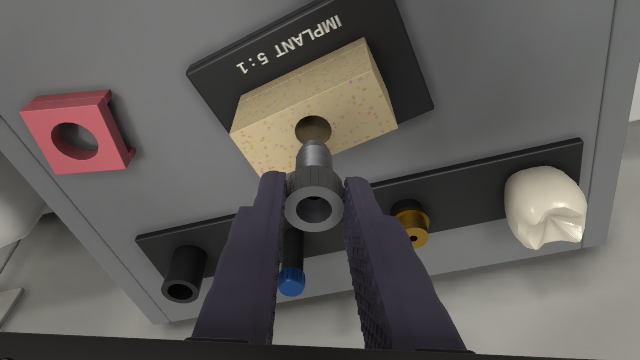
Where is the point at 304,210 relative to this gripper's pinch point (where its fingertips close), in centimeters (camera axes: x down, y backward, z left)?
(0.6, -0.2, 0.5)

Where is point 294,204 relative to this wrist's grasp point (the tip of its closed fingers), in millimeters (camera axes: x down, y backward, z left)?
(3, 11, 9)

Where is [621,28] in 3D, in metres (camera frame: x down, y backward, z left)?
(-0.099, -0.282, -0.196)

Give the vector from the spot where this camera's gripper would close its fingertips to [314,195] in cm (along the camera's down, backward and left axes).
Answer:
(-0.1, 1.4, 0.0)

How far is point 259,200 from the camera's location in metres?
0.167

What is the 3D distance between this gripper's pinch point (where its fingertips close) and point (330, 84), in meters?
0.069

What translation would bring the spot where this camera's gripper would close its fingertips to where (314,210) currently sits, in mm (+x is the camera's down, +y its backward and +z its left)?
(7, -4, 0)

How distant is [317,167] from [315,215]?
0.95 inches

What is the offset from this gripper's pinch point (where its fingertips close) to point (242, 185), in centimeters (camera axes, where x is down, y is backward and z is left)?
(-0.4, -15.1, 6.1)

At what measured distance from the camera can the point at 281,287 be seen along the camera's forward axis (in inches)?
13.20

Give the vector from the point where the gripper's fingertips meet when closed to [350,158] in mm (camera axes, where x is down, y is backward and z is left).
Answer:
(-25, -135, -27)

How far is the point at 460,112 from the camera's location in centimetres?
31.9

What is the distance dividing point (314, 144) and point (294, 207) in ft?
0.145

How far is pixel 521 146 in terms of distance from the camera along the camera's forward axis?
33.7cm

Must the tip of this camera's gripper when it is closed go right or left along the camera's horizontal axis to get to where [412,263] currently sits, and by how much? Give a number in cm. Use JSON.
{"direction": "right", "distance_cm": 3.1}

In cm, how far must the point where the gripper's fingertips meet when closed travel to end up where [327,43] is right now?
11.2

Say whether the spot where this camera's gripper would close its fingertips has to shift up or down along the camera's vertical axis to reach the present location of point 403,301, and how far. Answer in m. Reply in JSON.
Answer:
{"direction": "down", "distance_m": 0.022}

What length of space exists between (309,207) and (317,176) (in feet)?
0.075

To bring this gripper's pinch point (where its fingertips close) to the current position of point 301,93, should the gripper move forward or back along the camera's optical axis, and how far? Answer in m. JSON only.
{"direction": "forward", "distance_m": 0.039}

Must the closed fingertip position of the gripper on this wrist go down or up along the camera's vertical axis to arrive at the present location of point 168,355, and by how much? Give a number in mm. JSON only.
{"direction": "down", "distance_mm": 21}
